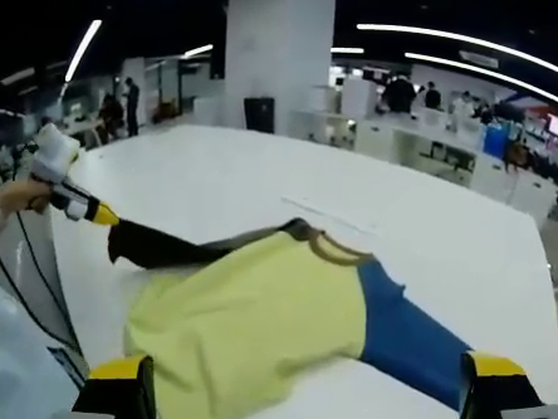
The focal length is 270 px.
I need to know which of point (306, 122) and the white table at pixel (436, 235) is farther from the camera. point (306, 122)
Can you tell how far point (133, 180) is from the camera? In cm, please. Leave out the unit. 88.2
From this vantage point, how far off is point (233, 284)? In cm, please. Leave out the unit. 41.3
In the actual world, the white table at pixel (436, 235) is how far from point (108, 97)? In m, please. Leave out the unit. 5.963
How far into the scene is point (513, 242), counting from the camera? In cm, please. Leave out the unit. 52.5
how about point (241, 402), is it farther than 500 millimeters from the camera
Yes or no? No
